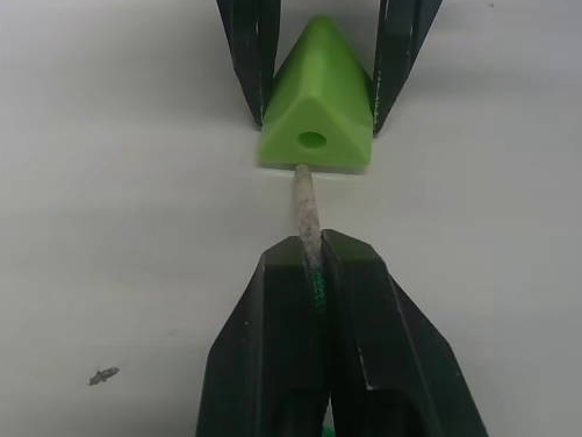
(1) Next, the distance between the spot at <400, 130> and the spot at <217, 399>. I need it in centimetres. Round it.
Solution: Straight line: 11 centimetres.
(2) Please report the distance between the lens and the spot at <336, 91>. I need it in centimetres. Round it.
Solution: I'd say 12 centimetres.
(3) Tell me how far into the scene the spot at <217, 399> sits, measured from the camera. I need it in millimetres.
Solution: Close to 60 millimetres.
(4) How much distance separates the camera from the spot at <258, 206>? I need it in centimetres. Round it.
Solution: 13 centimetres, roughly.
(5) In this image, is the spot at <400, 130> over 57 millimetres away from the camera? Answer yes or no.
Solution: Yes
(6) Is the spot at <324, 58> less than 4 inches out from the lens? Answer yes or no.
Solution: No
